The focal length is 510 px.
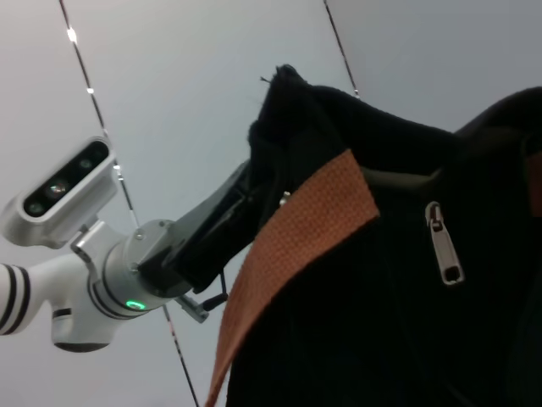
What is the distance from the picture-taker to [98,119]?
70.2 centimetres

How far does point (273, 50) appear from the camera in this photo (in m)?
0.80

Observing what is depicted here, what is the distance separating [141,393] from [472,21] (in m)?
0.62

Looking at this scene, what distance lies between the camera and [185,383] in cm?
70.6

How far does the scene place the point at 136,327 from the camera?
69.3 centimetres

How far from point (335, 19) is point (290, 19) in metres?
0.07

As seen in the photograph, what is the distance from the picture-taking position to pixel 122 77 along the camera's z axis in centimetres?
71.9

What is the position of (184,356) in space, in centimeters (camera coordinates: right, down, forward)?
(-12.7, 20.9, 71.0)

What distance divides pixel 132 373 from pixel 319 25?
593 millimetres

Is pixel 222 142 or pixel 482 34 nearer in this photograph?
pixel 482 34

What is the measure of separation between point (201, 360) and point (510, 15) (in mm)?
571

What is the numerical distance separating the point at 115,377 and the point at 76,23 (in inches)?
18.82

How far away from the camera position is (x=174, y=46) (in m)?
0.75

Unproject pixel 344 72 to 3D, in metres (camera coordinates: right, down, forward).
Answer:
(0.110, -0.215, 0.835)

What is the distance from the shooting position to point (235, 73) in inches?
30.57

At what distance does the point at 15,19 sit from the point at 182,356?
0.50m

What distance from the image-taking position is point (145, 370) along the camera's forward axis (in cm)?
69.1

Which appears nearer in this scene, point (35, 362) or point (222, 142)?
point (35, 362)

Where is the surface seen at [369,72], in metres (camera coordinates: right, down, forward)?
(0.144, -0.205, 0.798)

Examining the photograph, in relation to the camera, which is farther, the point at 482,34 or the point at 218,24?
the point at 218,24

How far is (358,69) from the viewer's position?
81.9 centimetres
